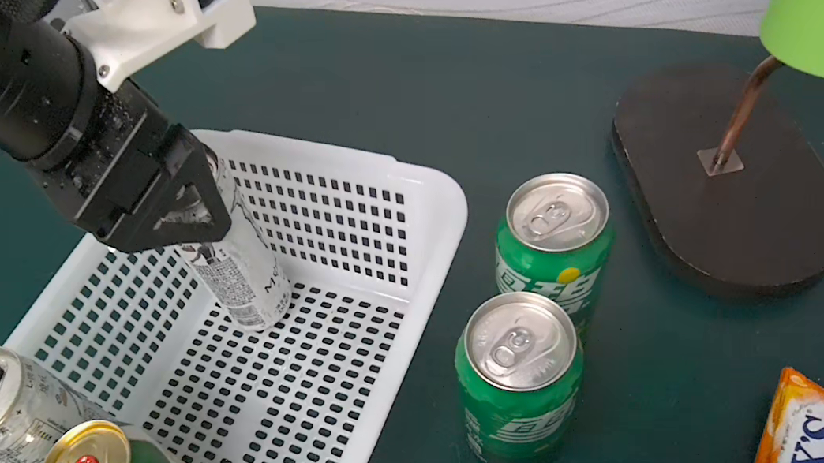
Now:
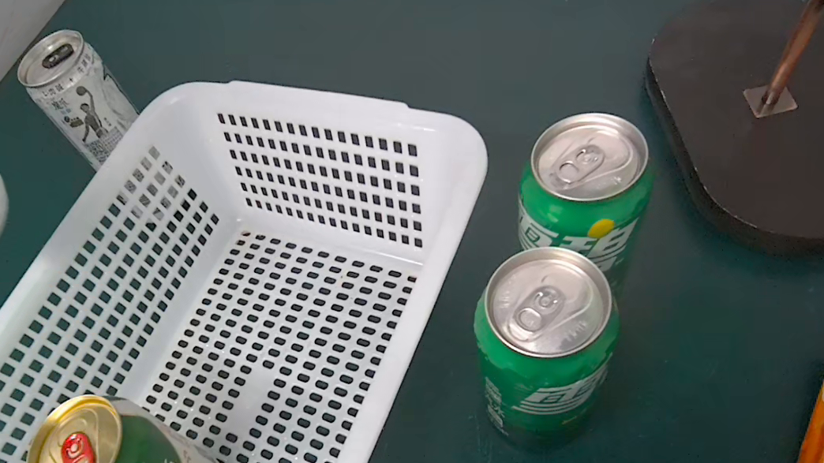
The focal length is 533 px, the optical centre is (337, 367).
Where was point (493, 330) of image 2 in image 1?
[472, 365]
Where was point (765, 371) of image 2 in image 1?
[718, 405]
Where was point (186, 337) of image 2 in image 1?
[183, 367]
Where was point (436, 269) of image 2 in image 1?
[422, 306]
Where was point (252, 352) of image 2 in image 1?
[247, 381]
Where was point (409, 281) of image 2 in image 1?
[396, 316]
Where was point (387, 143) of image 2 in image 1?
[377, 192]
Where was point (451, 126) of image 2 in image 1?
[435, 179]
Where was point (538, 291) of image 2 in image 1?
[512, 331]
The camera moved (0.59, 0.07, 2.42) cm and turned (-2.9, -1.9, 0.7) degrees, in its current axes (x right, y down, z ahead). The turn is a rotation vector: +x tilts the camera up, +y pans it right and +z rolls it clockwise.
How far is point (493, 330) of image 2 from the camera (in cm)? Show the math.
Match in image 1: (472, 365)
Lens distortion: small
Without the rotation = (472, 365) rotated by (2.9, 1.9, -0.7) degrees = (491, 336)
Shift in y = 336 - 330 = 6 px, too small to triangulate
Depth: about 25.4 cm
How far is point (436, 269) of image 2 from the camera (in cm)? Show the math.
Match in image 1: (422, 306)
Lens distortion: small
Without the rotation = (422, 306) rotated by (2.9, 1.9, -0.7) degrees = (440, 277)
Shift in y = 277 - 269 = 8 px, too small to triangulate
Depth: about 28.3 cm
